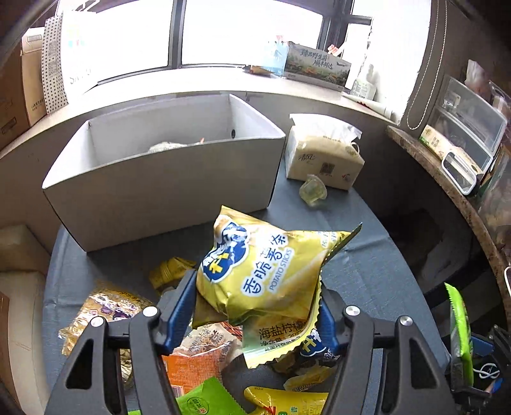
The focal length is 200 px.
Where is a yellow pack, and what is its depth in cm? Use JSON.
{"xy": [259, 268], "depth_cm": 8.6}
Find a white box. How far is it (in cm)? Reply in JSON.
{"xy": [112, 192], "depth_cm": 16.6}
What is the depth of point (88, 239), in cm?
19.0
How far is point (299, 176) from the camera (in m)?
0.35
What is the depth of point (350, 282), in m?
0.23
